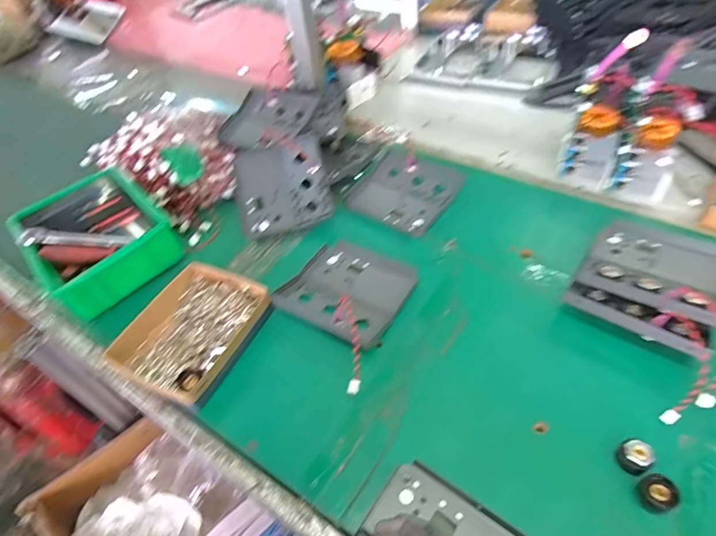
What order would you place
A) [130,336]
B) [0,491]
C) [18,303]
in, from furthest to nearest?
1. [0,491]
2. [18,303]
3. [130,336]

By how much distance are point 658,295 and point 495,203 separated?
272mm

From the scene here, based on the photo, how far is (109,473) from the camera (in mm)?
867

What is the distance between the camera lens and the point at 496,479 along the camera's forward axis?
0.450 m

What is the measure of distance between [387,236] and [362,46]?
53.0 centimetres

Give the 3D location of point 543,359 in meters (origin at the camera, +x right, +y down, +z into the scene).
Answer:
(0.228, 0.113, 0.541)

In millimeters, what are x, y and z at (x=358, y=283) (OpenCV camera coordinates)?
(0, 23, 626)

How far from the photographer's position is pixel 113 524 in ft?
2.413

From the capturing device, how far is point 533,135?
2.732ft

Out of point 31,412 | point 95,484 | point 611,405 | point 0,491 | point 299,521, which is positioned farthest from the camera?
point 0,491

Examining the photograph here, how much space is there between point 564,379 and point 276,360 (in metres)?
0.353

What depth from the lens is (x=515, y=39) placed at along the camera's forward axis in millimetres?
1062

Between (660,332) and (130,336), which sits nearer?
(660,332)

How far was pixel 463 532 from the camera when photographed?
0.410 metres

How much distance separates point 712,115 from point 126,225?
1025mm

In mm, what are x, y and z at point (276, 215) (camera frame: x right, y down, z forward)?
(-134, -86, 724)

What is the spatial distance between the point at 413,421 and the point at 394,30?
3.469ft

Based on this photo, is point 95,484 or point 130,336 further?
point 95,484

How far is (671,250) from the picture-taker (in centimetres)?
60.4

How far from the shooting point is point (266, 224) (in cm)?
71.9

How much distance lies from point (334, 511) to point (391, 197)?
487 mm

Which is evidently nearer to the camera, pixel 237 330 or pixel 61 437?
pixel 237 330

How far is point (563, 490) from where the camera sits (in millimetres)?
437
